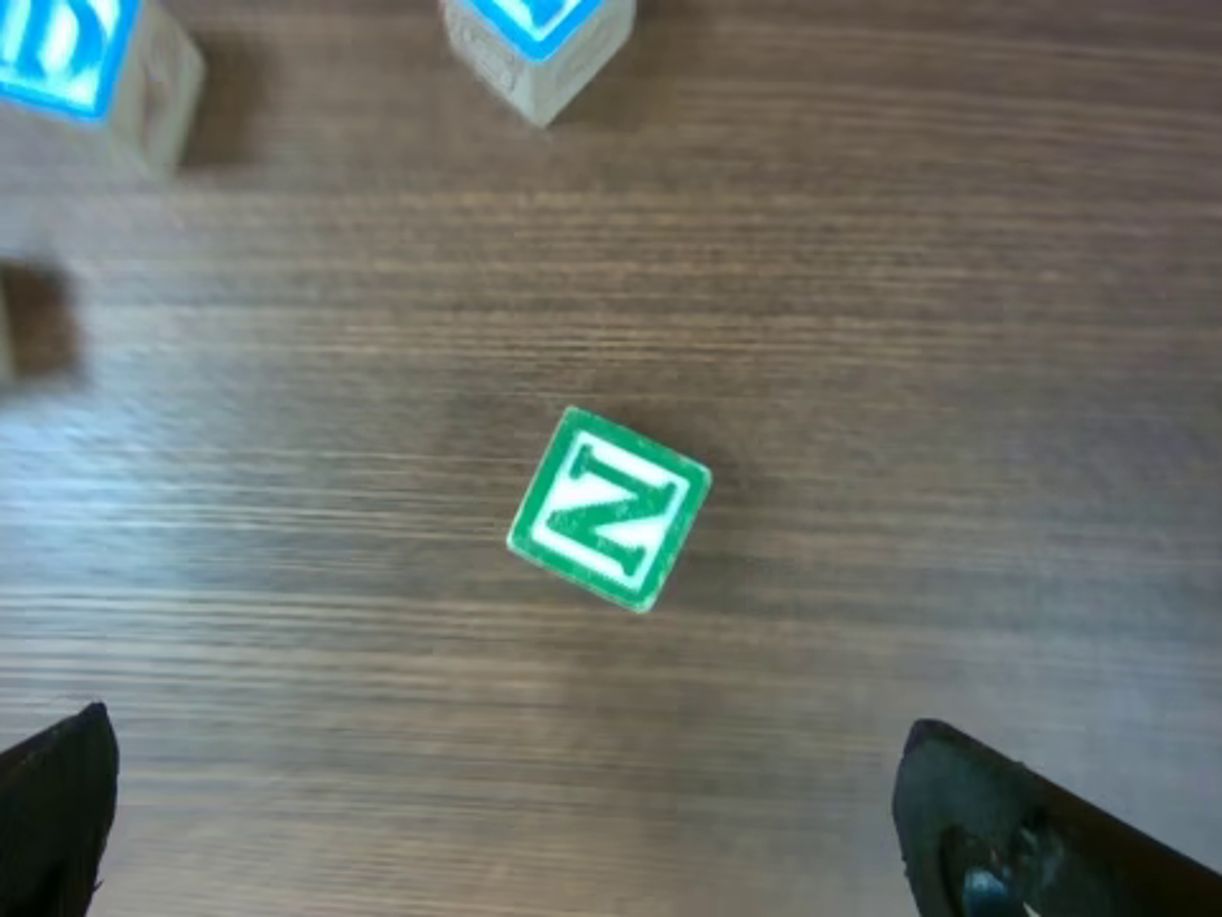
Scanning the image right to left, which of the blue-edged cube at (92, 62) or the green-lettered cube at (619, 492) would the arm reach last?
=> the blue-edged cube
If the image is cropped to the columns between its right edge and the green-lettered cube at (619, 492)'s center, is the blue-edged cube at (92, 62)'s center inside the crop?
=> no
